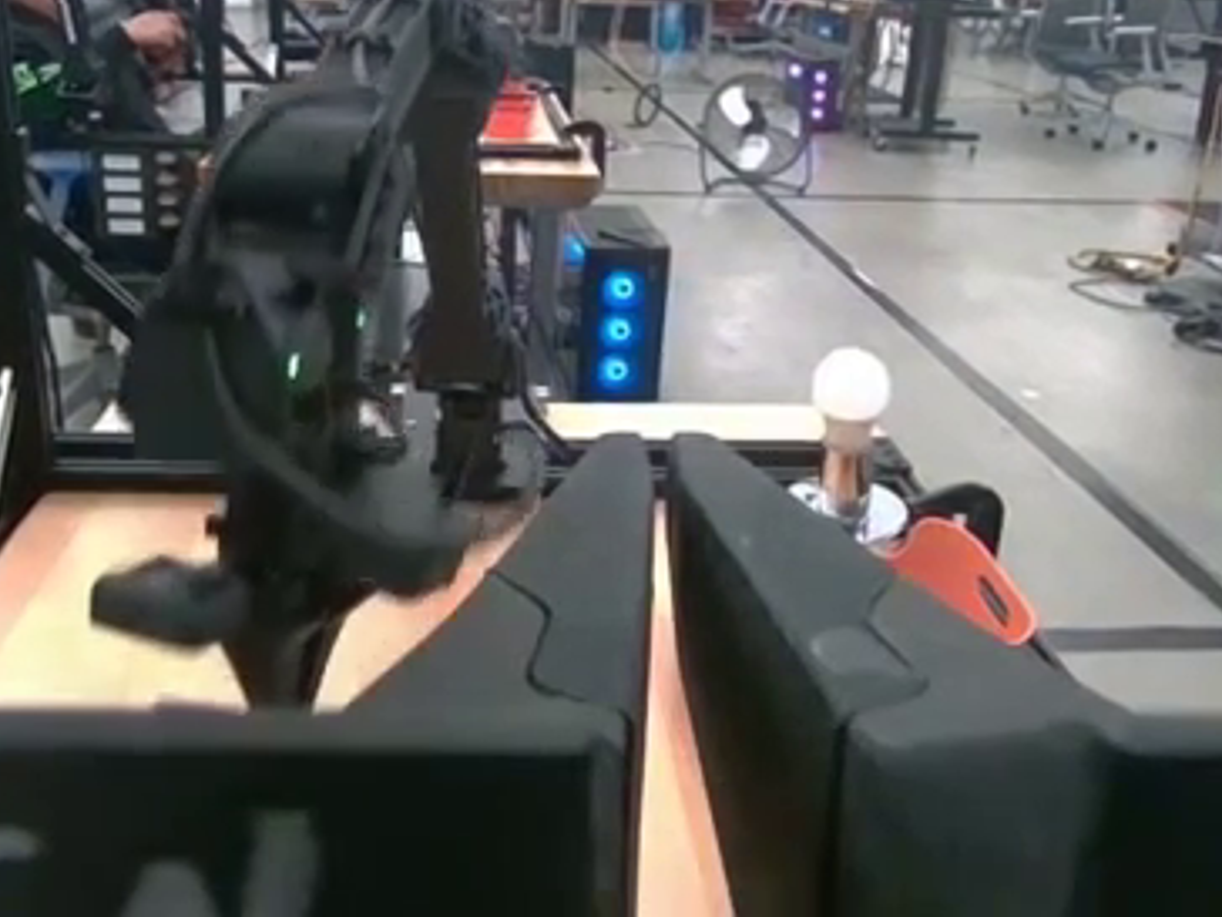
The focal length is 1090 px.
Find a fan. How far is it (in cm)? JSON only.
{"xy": [750, 115], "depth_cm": 544.4}
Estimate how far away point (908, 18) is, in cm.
543.2
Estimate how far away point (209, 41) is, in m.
2.323
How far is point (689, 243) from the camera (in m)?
5.011
